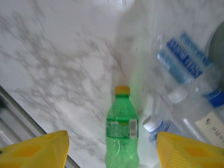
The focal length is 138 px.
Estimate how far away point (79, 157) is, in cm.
29.0
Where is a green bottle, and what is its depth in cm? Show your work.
Position in the image: (121, 136)
Edge pixels: (105, 126), (138, 126)
Apparent size = 138 − 105 = 33 px
Actual size ≈ 5.7 cm
Depth = focal length × actual size ÷ apparent size = 138 × 5.7 ÷ 33 = 23.8 cm
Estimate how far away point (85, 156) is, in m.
0.289
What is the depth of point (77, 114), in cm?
29.7
